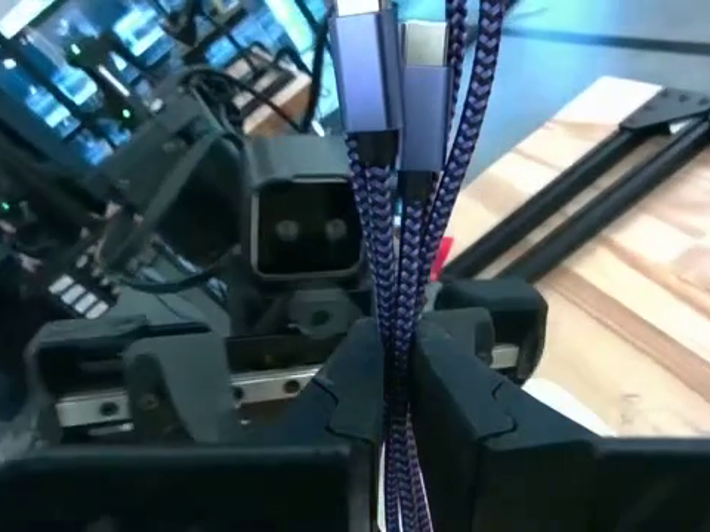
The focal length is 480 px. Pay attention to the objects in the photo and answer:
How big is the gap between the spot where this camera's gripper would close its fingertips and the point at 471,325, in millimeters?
73

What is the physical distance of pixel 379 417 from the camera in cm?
6.6

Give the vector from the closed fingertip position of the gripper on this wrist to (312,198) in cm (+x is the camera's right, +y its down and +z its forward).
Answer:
(-2.6, -4.4, 6.9)

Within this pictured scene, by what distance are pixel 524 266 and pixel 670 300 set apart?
0.122 m

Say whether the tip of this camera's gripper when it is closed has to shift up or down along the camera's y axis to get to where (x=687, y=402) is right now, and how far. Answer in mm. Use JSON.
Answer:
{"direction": "down", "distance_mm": 71}

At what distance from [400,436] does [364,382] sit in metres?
0.028

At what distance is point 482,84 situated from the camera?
82mm

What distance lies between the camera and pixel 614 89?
57.1 cm

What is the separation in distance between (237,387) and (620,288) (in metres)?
0.345

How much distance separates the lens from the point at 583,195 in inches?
18.60

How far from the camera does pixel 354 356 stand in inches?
3.31

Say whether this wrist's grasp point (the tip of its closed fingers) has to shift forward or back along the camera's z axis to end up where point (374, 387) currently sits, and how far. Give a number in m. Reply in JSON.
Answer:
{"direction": "back", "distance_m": 0.036}

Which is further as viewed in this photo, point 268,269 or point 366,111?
point 268,269

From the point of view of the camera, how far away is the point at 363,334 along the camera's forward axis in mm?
96

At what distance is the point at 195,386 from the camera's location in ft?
0.475

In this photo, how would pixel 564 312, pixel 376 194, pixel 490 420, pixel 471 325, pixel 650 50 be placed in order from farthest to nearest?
pixel 650 50 → pixel 564 312 → pixel 471 325 → pixel 376 194 → pixel 490 420

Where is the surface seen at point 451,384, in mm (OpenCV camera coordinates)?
(15, 18, 74)

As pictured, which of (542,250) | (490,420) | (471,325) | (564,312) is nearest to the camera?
(490,420)

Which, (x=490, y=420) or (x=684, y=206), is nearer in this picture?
(x=490, y=420)

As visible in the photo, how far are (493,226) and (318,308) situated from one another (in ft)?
1.246

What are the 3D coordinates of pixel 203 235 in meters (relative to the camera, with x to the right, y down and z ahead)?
(-0.071, -0.014, 0.226)

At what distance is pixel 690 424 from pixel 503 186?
1.086ft

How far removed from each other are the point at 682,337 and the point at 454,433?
0.350m

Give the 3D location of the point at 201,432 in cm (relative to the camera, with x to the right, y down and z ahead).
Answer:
(-4.4, 4.8, 13.8)

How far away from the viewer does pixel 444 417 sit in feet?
0.241

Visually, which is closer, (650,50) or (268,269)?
(268,269)

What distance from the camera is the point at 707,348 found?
325mm
